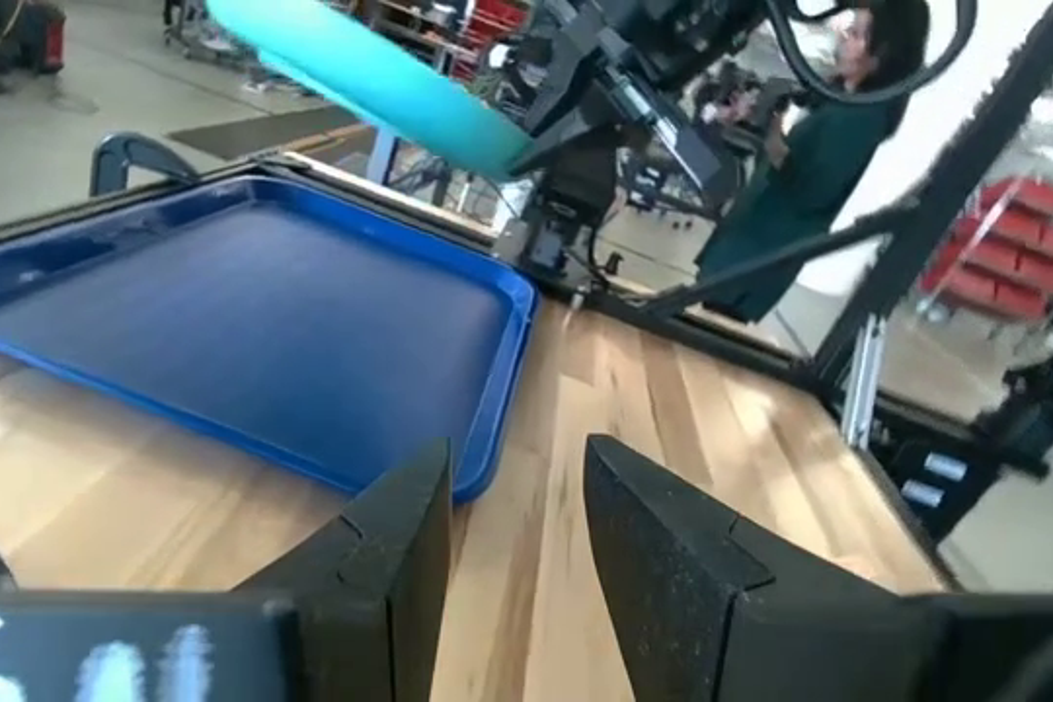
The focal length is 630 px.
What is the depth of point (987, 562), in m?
2.491
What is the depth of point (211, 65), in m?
5.445
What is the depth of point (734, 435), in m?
0.585
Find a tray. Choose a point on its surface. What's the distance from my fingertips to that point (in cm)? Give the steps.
Where the fingertips would meet: at (526, 467), depth ≈ 11.0 cm
Tray: at (240, 303), depth ≈ 49.7 cm
Forward = object depth − fingertip depth = 49.7 − 11.0 = 38.7 cm
Right of the fingertips ≈ -18.9 cm
Down from the fingertips ≈ -6.1 cm
Total distance = √(forward² + right² + down²) = √(38.7² + (-18.9)² + (-6.1)²) = 43.5 cm
